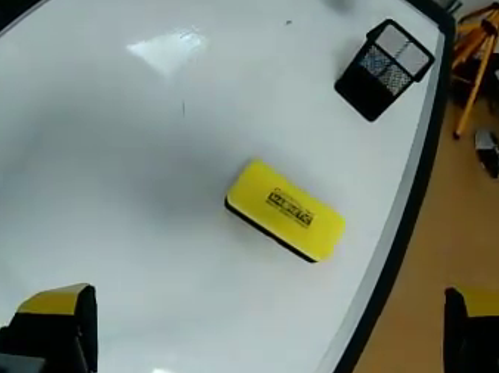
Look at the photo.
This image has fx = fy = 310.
**Measure longest side of the yellow eraser at (265,198). A rough figure will do.**
0.11m.

**Along the viewing direction, how far away is the yellow eraser at (265,198)? A rough figure will do.**
0.28m.

